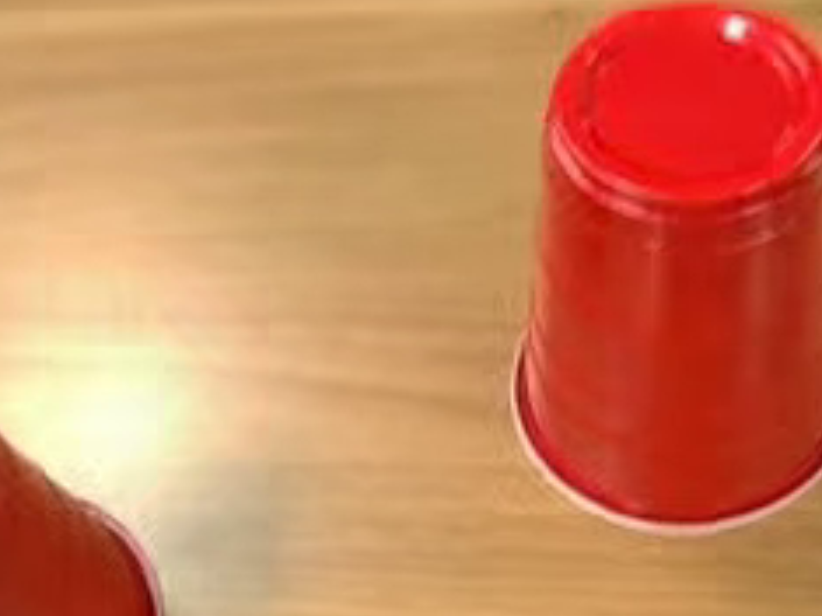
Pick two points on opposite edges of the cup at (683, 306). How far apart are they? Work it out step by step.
True size ≈ 13.6 cm
Endpoints: (683, 5), (683, 530)
Size in pixels = 530 - 5 = 525 px
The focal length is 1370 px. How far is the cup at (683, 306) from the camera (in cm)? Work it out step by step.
Depth = focal length · true size / size in pixels = 1370 · 13.6 / 525 = 35.5 cm
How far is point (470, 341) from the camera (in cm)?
40.7
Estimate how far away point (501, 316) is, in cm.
41.0
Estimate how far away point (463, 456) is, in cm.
38.6
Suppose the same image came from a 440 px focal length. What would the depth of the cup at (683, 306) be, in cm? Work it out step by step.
Depth = focal length · true size / size in pixels = 440 · 13.6 / 525 = 11.4 cm
